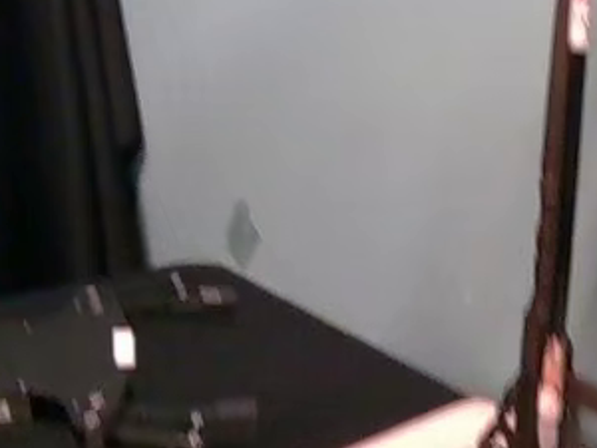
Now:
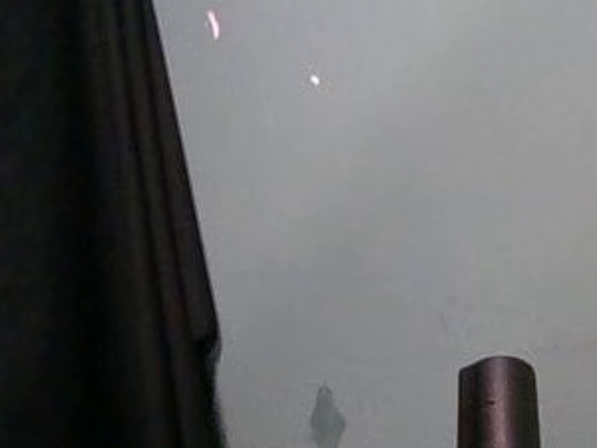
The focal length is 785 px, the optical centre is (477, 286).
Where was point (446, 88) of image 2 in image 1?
out of view
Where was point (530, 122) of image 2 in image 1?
out of view
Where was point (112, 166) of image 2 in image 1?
out of view
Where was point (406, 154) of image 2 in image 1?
out of view
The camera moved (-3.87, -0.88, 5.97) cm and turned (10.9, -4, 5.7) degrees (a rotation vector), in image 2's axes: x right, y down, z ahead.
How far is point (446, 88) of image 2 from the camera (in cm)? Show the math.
Match in image 1: out of view, so can't triangulate
Depth by eye: about 58.7 cm
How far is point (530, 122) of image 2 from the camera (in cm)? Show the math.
Match in image 1: out of view, so can't triangulate
Depth by eye: about 53.3 cm
